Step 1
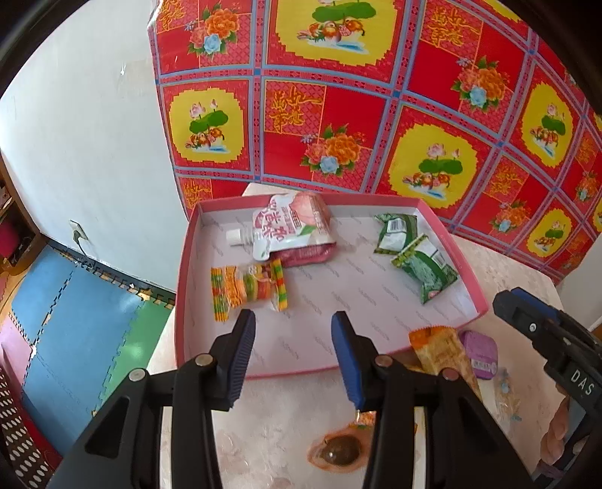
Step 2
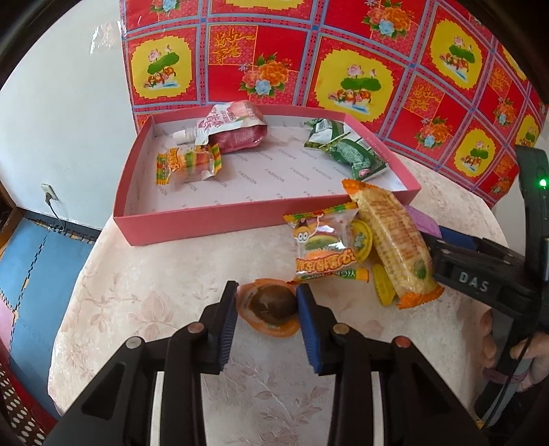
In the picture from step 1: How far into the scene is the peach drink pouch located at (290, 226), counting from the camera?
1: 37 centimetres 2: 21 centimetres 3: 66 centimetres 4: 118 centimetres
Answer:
2: 21 centimetres
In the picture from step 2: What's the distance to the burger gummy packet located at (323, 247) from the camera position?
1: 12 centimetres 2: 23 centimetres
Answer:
1: 12 centimetres
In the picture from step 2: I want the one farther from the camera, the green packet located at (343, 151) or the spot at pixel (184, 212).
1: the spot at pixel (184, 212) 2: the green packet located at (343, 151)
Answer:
2: the green packet located at (343, 151)
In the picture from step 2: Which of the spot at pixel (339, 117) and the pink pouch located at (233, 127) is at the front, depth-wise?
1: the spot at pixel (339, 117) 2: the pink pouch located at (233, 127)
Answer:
2: the pink pouch located at (233, 127)
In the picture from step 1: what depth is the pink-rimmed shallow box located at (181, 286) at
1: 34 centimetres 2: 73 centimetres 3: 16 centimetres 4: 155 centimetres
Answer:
3: 16 centimetres
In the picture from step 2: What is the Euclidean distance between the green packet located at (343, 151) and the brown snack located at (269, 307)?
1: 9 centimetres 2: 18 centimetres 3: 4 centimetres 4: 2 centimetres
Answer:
2: 18 centimetres
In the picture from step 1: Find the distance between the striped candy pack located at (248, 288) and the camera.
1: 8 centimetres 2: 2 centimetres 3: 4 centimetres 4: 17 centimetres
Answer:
4: 17 centimetres
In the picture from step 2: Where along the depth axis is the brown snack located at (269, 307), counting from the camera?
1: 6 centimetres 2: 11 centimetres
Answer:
2: 11 centimetres
